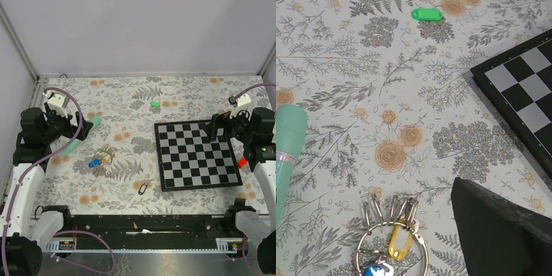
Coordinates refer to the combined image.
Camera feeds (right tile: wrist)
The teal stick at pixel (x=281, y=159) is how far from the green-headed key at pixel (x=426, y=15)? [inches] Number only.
12.8
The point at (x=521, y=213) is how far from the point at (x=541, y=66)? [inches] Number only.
17.5
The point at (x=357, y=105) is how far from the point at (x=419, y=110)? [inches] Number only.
3.4
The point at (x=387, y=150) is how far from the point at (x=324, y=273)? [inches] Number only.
6.5
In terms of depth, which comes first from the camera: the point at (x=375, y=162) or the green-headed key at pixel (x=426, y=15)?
point at (x=375, y=162)
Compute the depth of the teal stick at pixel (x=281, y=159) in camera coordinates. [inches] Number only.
13.1
